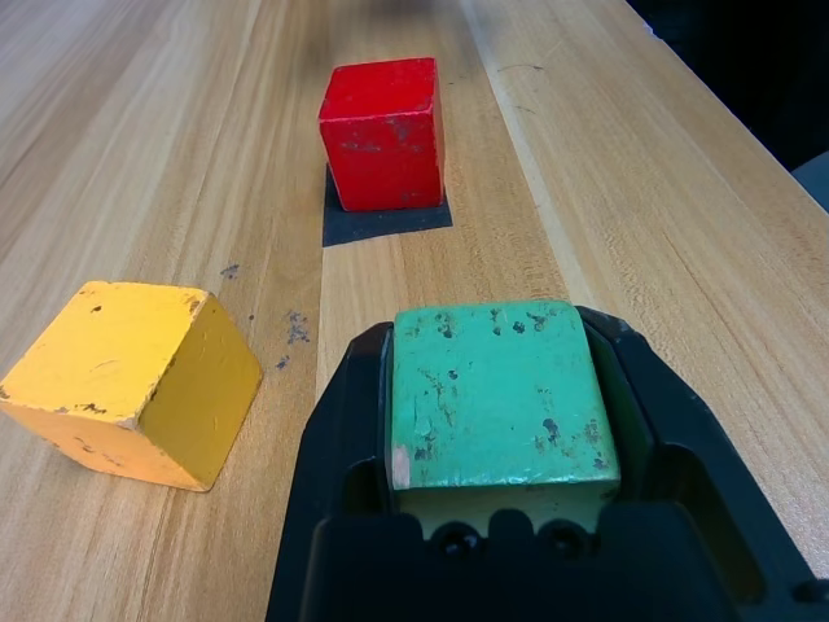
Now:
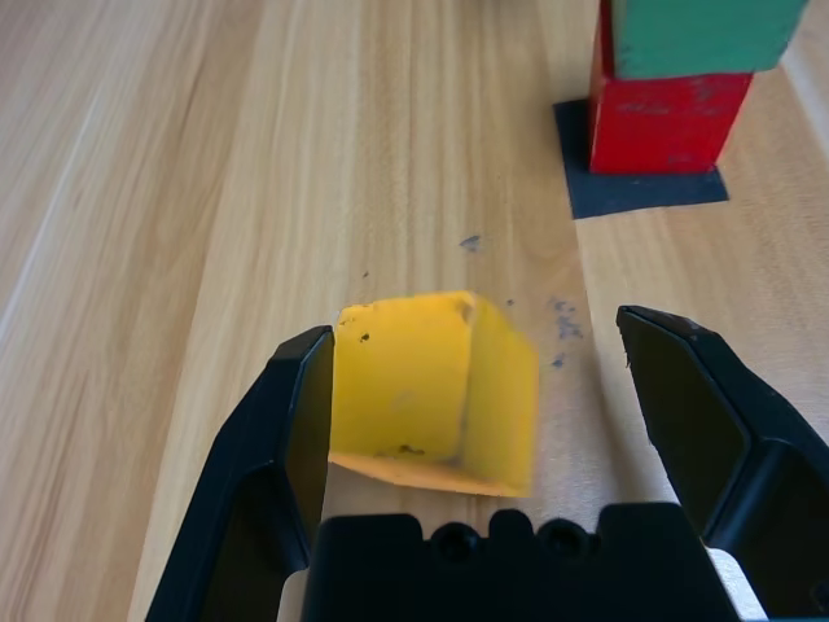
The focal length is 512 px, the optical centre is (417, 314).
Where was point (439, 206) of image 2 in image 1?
[210, 244]
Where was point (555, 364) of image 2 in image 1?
[278, 366]
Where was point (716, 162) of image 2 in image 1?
[444, 197]
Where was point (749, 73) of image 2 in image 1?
[427, 112]
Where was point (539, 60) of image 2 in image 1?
hidden
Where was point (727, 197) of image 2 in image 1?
[451, 224]
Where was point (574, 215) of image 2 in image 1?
[323, 244]
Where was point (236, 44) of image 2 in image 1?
[71, 126]
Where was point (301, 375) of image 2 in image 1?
on the gripper
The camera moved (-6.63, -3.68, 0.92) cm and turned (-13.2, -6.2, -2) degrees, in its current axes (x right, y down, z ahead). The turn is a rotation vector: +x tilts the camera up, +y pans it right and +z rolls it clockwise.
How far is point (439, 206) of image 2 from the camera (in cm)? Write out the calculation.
Match in image 1: (210, 244)
Lens distortion: small
Without the rotation = (210, 244) rotated by (13.2, 6.2, 2) degrees = (266, 116)
Parallax in x = 266 - 439 = -173 px
Pixels from centre = 266 - 417 = -151 px
Depth = (focal length * move right - pixels from centre * move ahead) / parallax = (512 * (-6.63) - (-151) * 0.92) / (-173) = (-3394.56 - (-138.92)) / (-173) = -3255.64 / (-173) = 18.8 cm
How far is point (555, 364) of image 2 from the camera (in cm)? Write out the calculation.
Match in image 1: (278, 366)
Lens distortion: small
Without the rotation = (278, 366) rotated by (13.2, 6.2, 2) degrees = (336, 244)
Parallax in x = 336 - 555 = -219 px
Pixels from centre = 336 - 417 = -81 px
Depth = (focal length * move right - pixels from centre * move ahead) / parallax = (512 * (-6.63) - (-81) * 0.92) / (-219) = (-3394.56 - (-74.52)) / (-219) = -3320.04 / (-219) = 15.2 cm
